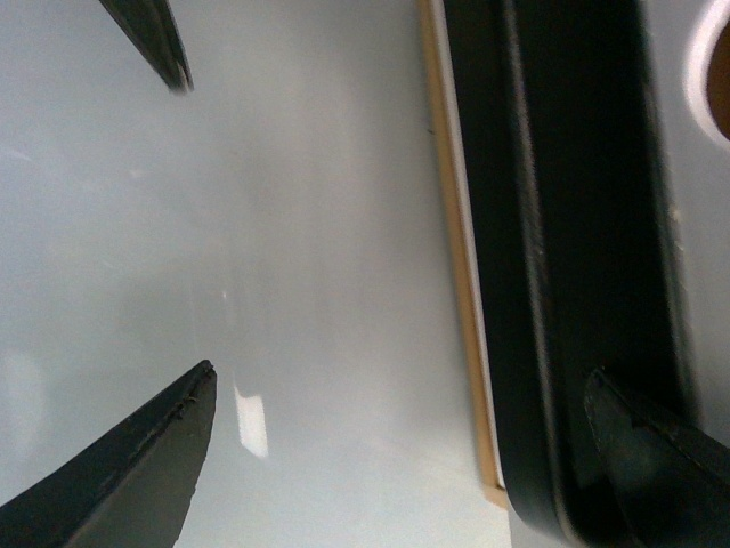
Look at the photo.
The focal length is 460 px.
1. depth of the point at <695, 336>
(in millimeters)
About 87mm.
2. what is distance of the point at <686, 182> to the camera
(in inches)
About 3.4in.
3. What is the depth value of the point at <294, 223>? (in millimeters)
About 234mm.
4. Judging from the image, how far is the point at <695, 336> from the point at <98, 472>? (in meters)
About 0.107m.
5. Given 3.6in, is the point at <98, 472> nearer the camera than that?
Yes.
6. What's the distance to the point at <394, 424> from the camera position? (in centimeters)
About 25.8cm.
